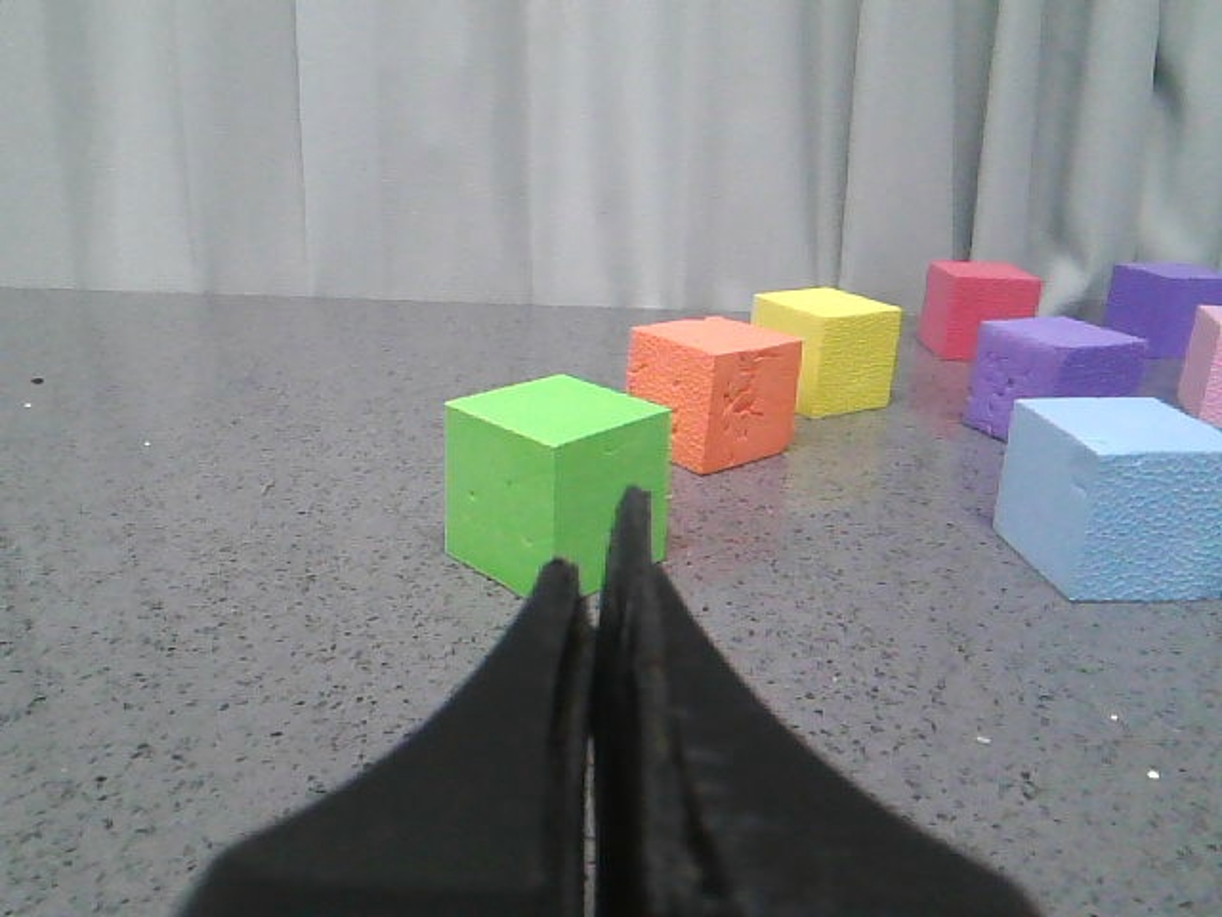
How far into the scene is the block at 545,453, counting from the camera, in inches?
12.1

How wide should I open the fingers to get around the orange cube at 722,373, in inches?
3.3

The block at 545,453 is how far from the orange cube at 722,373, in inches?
5.8

